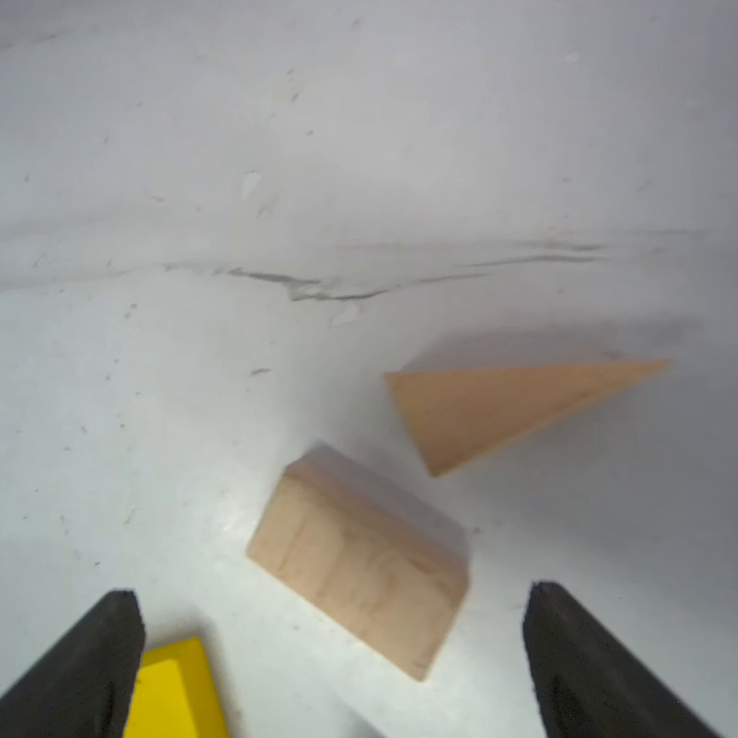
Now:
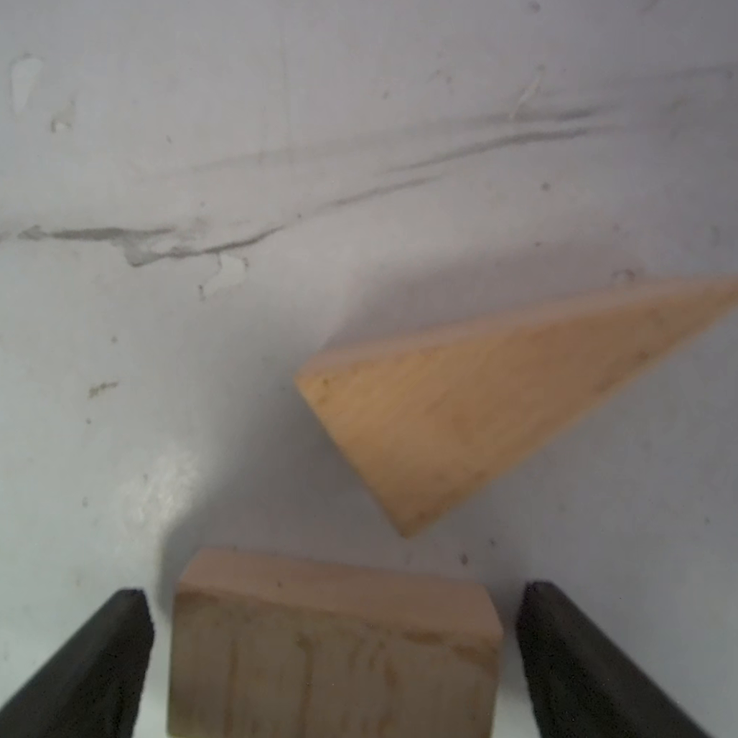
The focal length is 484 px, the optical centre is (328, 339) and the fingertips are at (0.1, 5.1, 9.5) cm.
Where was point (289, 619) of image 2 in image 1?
[343, 517]
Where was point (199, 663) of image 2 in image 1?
[280, 519]
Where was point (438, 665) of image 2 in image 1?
[423, 587]
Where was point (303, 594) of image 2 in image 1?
[355, 508]
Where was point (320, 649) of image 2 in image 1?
[354, 543]
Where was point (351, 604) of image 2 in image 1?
[382, 528]
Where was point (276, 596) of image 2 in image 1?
[340, 499]
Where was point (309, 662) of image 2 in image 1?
[345, 548]
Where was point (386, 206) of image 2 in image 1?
[454, 287]
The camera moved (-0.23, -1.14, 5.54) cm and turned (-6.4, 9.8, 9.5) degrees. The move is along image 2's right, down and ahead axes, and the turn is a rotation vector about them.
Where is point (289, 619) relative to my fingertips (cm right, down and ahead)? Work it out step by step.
Match in image 1: (343, 517)
Lens distortion: small
Corrected for the turn = (343, 517) rotated by (6.4, -9.8, -9.5) degrees = (285, 461)
Parallax in y = 461 − 619 = -158 px
Pixels from centre = 461 − 339 = 122 px
Depth = (focal length × move down − pixels from centre × move ahead) ÷ parallax = (484 × (-1.14) − 122 × 5.54) ÷ (-158) = (-551.76 − 675.88) ÷ (-158) = -1227.64 ÷ (-158) = 7.8 cm
Right of the camera ≈ -0.6 cm
Down from the camera ≈ 4.2 cm
From the fingertips = (right, down, depth) − fingertips = (-0.6, 4.2, 7.8) − (0.1, 5.1, 9.5) = (-0.7, -0.9, -1.7) cm
Between the fingers? maybe
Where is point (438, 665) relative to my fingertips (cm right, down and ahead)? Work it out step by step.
Match in image 1: (423, 587)
Lens distortion: small
Corrected for the turn = (423, 587) rotated by (6.4, -9.8, -9.5) degrees = (369, 507)
Parallax in y = 507 − 665 = -158 px
Pixels from centre = 507 − 339 = 168 px
Depth = (focal length × move down − pixels from centre × move ahead) ÷ parallax = (484 × (-1.14) − 168 × 5.54) ÷ (-158) = (-551.76 − 930.72) ÷ (-158) = -1482.48 ÷ (-158) = 9.4 cm
Right of the camera ≈ 2.1 cm
Down from the camera ≈ 5.9 cm
From the fingertips = (right, down, depth) − fingertips = (2.1, 5.9, 9.4) − (0.1, 5.1, 9.5) = (2.0, 0.8, -0.1) cm
Between the fingers? maybe
